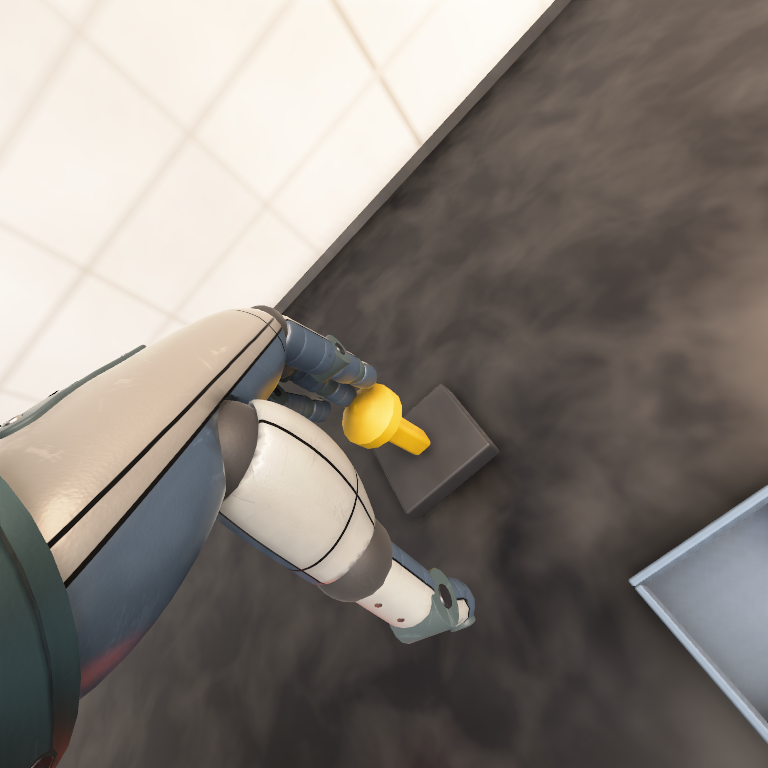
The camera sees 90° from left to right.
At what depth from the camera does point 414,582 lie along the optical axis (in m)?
0.108

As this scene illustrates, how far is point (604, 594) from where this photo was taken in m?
0.182

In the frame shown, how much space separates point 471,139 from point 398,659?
454 mm

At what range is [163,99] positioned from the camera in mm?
304

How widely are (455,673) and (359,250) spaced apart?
1.271ft

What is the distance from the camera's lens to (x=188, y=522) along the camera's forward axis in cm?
6.2

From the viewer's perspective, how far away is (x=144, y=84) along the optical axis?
0.966ft

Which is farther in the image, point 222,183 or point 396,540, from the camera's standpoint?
point 222,183

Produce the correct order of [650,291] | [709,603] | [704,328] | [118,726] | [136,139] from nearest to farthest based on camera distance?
[709,603], [704,328], [650,291], [136,139], [118,726]

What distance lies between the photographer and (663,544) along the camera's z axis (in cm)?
17.7

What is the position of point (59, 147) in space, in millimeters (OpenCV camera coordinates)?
(-253, -184, 297)

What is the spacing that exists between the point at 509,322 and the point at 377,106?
0.850 feet

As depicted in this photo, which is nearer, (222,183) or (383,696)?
(383,696)

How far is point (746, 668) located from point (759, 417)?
0.103 meters

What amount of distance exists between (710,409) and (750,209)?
0.121 metres

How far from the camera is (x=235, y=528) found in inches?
3.22

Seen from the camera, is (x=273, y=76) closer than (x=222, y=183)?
Yes

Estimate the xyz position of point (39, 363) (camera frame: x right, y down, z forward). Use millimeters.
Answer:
(-351, -21, 389)

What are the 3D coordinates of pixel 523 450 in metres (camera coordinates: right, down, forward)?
(0.085, 0.040, 0.232)

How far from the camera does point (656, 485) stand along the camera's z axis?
7.37 inches

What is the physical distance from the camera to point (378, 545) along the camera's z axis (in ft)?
0.325

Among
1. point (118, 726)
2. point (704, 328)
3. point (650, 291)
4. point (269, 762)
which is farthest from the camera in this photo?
point (118, 726)

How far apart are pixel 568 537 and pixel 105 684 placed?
1.547 ft
